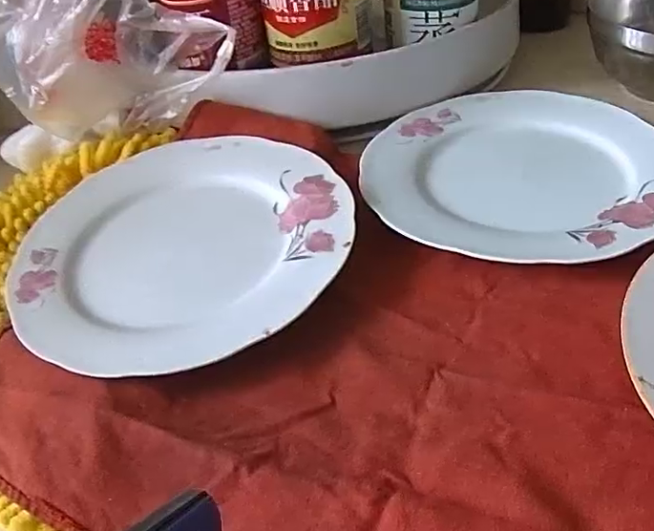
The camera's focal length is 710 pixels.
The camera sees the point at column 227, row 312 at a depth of 12 inches.
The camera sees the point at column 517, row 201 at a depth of 14 inches.
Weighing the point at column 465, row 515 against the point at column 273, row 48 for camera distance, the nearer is the point at column 465, row 515.
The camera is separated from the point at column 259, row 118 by 16 inches.
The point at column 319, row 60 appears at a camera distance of 16 inches.
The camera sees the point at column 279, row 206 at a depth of 14 inches.
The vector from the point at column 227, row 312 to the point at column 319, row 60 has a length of 7 inches.
